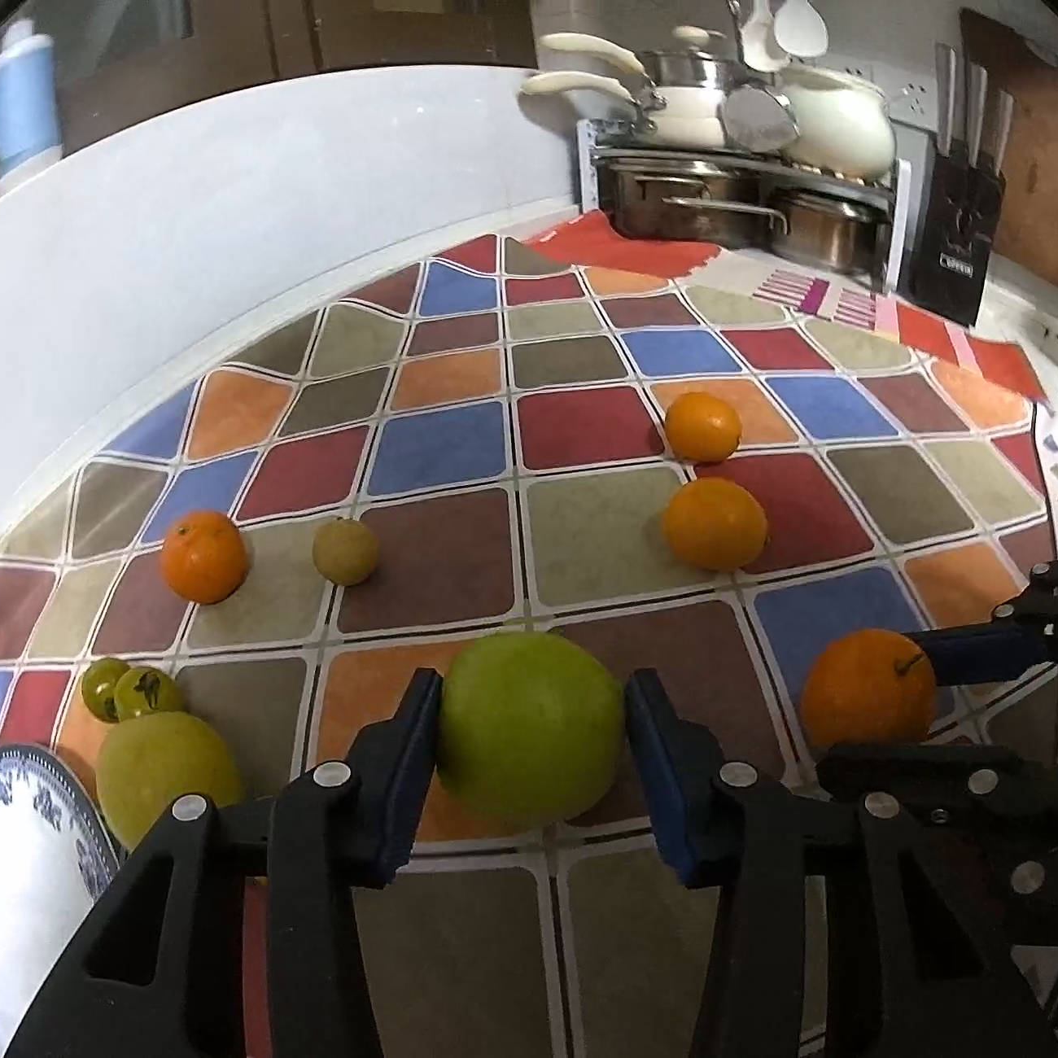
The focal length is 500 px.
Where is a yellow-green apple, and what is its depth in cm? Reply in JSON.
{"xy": [166, 774], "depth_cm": 9.7}
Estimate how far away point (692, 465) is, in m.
0.221
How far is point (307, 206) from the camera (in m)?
0.300
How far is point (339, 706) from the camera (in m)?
0.154
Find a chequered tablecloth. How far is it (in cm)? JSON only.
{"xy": [459, 456], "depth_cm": 24.1}
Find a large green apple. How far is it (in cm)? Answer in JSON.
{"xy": [532, 725], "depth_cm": 9.8}
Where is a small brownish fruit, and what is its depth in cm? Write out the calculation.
Position in the image: (345, 552)
Opposite edges: (346, 518), (346, 587)
Size in the image = 587 - 518 = 69 px
Real size ~ 2.7 cm
Distance from the camera = focal length * real size / size in the image = 500 * 2.7 / 69 = 19.6 cm
